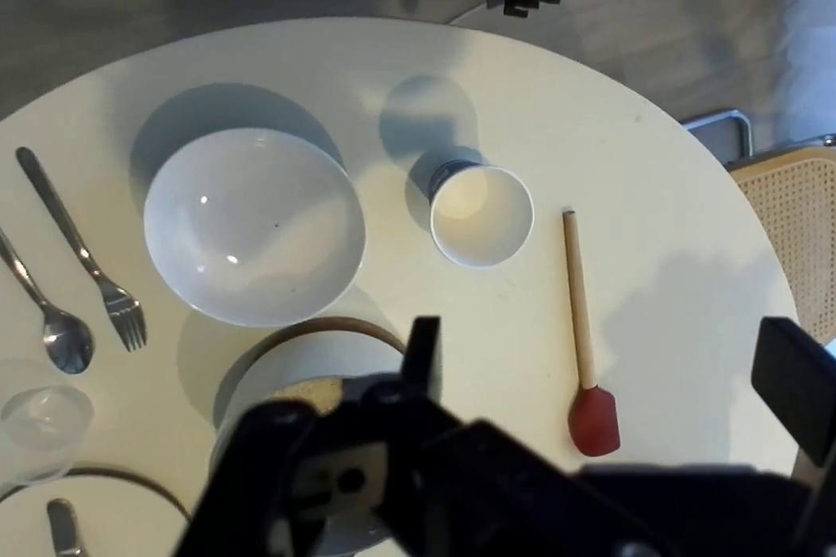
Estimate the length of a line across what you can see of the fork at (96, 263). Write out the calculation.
Actual size ≈ 19.3 cm
Edge pixels: (32, 152), (144, 345)
Size in pixels = √((144 - 32)² + (345 - 152)²) = 223 px
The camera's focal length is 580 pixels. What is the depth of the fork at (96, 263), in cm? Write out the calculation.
Distance = focal length · actual size / size in pixels = 580 · 19.3 / 223 = 50.2 cm
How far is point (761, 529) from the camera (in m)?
0.083
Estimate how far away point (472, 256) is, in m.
0.556
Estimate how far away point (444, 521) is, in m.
0.098
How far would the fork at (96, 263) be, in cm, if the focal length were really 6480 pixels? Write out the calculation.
Distance = focal length · actual size / size in pixels = 6480 · 19.3 / 223 = 560.8 cm
